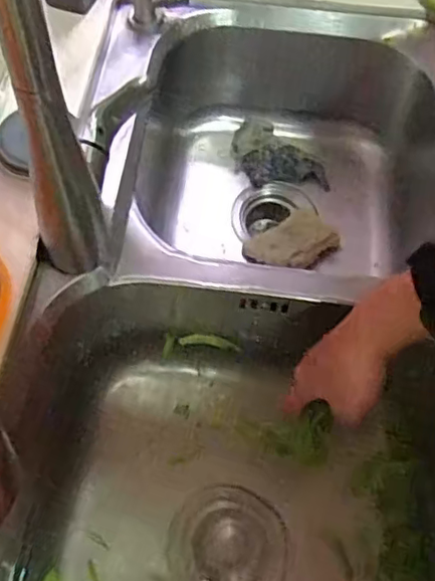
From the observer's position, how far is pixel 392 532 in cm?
60.0

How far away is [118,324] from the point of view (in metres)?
0.616

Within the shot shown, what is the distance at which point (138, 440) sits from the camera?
2.070 ft

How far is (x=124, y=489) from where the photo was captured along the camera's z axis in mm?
617

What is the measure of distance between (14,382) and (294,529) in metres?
0.302

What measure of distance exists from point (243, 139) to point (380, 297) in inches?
16.17

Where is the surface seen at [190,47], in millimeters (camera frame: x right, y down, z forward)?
(-33, -293, 705)

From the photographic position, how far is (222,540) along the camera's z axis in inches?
24.02

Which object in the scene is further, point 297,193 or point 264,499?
point 297,193

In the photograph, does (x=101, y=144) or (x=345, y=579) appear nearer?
(x=101, y=144)

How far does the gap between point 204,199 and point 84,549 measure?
1.337ft

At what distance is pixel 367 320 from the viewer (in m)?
0.461

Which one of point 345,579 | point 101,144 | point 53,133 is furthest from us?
point 345,579

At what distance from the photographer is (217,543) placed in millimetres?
609

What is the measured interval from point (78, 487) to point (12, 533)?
0.069 m

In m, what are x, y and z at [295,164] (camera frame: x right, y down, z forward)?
(0.101, -0.163, 0.770)

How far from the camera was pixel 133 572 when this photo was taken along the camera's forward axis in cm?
59.1

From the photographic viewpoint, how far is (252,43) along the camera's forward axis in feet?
2.292

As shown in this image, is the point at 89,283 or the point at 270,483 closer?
the point at 89,283

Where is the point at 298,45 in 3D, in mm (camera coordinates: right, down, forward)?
(97, -292, 698)

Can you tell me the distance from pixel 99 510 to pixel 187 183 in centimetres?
38.2

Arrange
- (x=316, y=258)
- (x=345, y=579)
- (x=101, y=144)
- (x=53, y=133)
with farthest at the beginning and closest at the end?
(x=316, y=258) > (x=345, y=579) > (x=101, y=144) > (x=53, y=133)

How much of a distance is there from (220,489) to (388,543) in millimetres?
162
